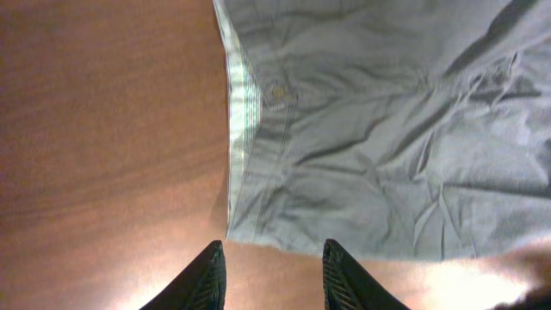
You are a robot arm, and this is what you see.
The side-to-side move that centers the gripper on the waistband seen at (243, 103) is 4.4 cm left.
Along the gripper's pointing direction, the waistband seen at (243, 103) lies ahead of the fingertips by 29.2 cm.
